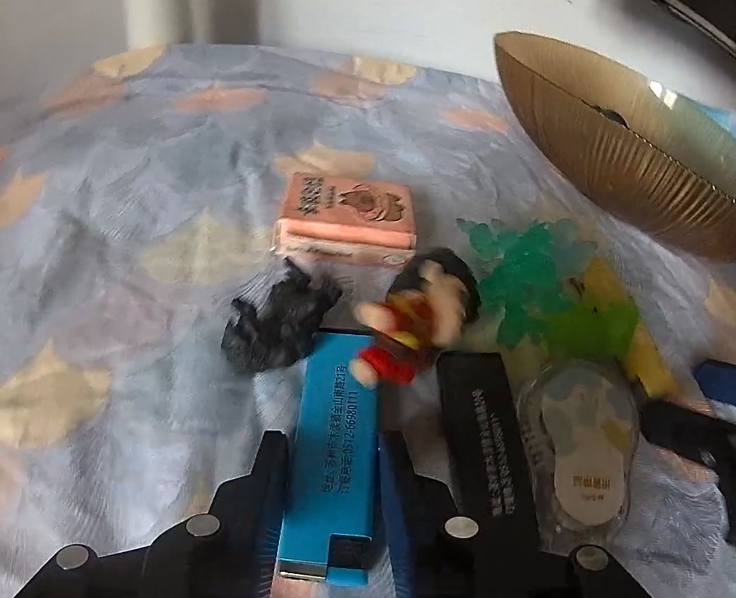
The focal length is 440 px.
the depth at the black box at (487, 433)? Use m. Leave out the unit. 0.124
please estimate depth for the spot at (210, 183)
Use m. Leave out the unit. 0.202
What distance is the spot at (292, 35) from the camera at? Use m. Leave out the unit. 0.325
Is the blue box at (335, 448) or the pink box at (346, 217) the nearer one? blue box
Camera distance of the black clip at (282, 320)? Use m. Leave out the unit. 0.136
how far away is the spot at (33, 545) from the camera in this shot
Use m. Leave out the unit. 0.084
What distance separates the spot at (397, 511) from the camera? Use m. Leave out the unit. 0.084
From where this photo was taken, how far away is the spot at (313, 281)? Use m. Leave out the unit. 0.169
